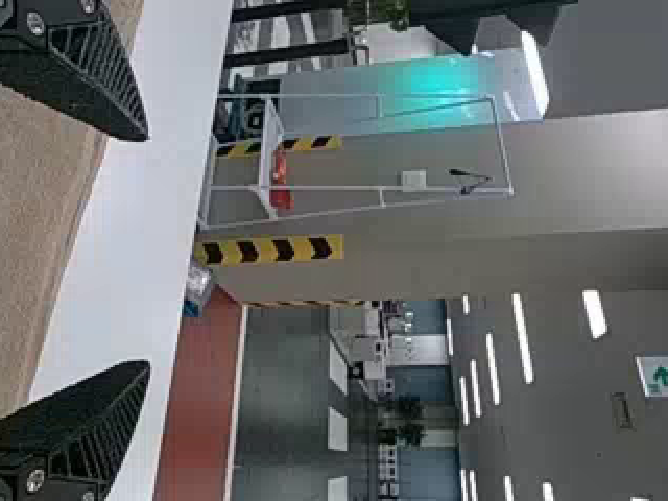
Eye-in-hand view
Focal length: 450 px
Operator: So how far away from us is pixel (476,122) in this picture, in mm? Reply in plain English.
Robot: Relative to the camera, pixel (476,122) sits at a depth of 2466 mm.
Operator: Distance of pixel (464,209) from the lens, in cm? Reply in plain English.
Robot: Looking through the camera, pixel (464,209) is about 219.1 cm away.
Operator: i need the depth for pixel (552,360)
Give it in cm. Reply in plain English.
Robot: From the viewpoint of this photo, pixel (552,360) is 503.8 cm away.
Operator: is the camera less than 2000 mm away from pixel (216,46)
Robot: yes
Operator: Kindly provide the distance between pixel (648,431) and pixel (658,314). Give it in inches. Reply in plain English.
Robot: The Euclidean distance from pixel (648,431) to pixel (658,314) measures 34.0 in.
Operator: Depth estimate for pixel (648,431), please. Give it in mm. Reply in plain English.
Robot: In this image, the depth of pixel (648,431) is roughly 3121 mm.
